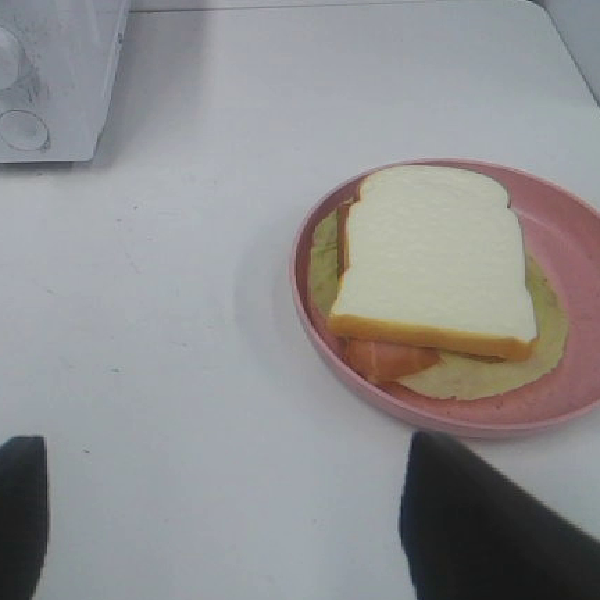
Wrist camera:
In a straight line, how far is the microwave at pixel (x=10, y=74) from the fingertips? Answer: ~40 cm.
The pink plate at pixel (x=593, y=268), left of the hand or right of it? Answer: Right.
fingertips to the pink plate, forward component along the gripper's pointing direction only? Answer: ~31 cm.
